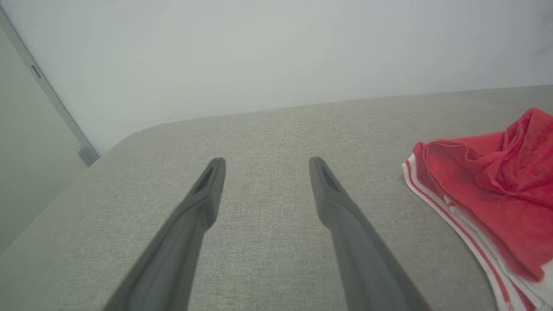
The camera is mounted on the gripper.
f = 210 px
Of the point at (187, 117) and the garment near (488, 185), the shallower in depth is the garment near (488, 185).
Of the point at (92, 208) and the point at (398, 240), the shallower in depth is the point at (398, 240).
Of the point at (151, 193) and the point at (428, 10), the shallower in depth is the point at (151, 193).
